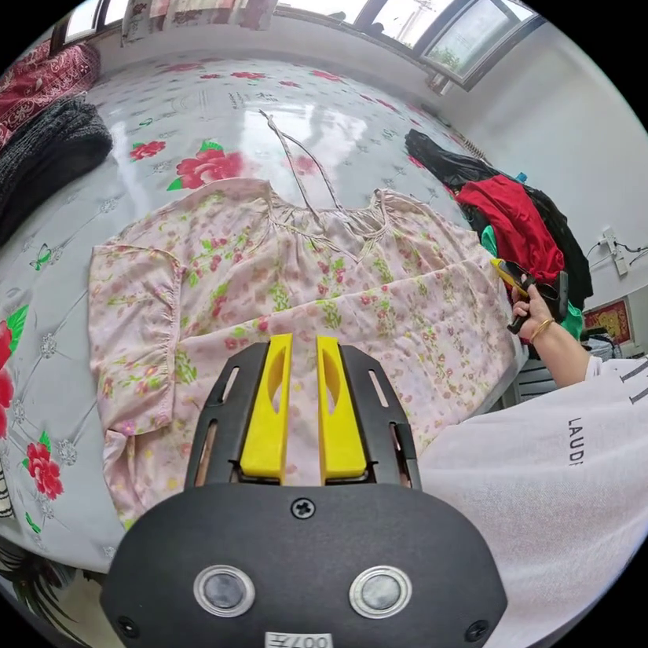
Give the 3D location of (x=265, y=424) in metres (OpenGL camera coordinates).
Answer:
(-0.020, -0.035, -0.070)

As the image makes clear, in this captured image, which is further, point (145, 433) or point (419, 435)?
point (419, 435)

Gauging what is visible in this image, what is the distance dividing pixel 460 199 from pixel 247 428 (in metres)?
0.770

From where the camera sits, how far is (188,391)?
0.591 feet

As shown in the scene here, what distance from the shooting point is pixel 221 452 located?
0.190 ft

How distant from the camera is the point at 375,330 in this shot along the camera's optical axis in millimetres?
274

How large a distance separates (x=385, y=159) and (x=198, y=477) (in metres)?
0.670

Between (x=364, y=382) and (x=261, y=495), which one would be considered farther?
(x=364, y=382)

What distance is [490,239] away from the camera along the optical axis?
488 mm

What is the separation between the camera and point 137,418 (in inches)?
5.36

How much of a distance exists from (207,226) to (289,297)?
14.3 cm

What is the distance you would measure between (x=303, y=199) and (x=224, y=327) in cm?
23.6

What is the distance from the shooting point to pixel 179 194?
0.245m

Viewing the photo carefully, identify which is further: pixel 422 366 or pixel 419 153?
pixel 419 153

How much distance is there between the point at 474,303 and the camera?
39.7 cm

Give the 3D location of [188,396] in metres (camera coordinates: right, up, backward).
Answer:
(-0.129, -0.068, -0.178)

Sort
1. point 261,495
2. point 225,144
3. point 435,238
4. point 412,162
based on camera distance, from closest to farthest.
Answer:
point 261,495 < point 225,144 < point 435,238 < point 412,162

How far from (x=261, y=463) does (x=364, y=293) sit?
0.244m

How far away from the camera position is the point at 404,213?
0.402 metres

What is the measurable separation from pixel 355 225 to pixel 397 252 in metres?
0.081

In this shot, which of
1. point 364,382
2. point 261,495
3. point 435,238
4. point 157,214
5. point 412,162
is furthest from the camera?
point 412,162

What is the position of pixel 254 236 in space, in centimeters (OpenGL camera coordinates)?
(-8.6, 11.2, -25.9)

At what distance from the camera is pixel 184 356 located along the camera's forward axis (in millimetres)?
184
